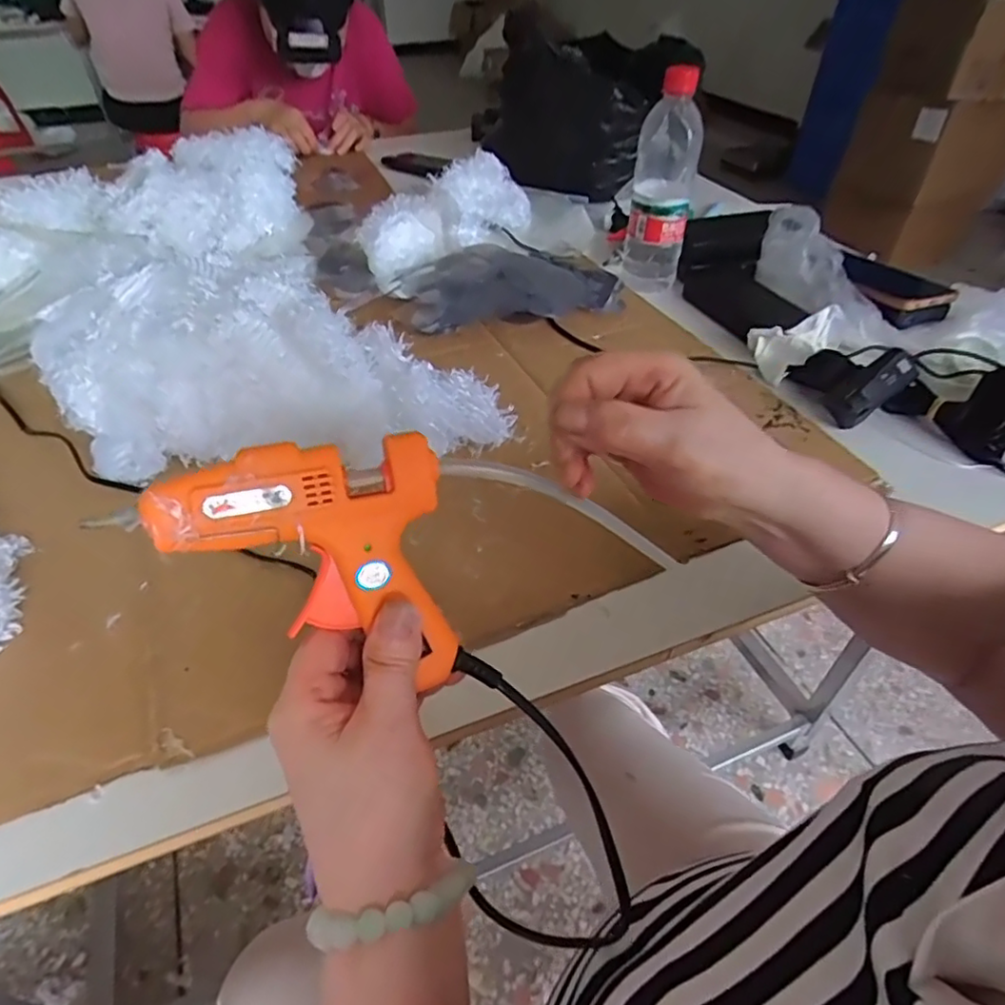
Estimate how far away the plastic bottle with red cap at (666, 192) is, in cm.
66.6
